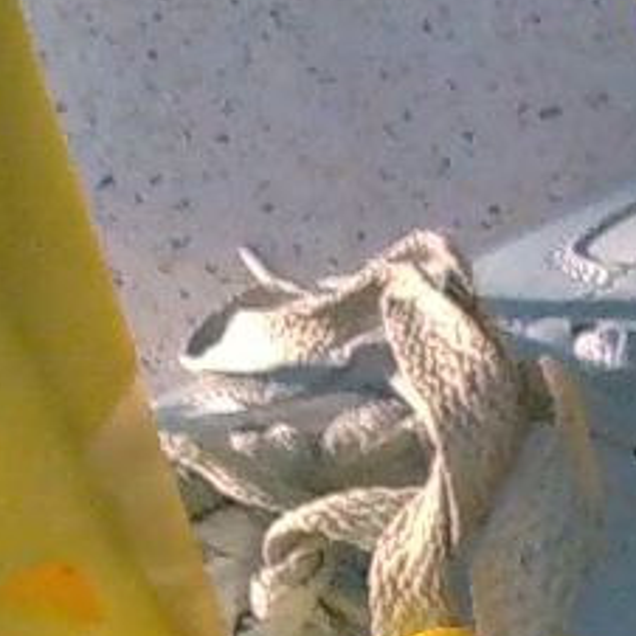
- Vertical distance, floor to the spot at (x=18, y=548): 14.4 centimeters
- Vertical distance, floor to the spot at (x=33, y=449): 14.9 centimeters
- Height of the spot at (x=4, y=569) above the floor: 14.3 centimeters
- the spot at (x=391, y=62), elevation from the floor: 0.0 centimeters
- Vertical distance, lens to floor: 20.5 centimeters
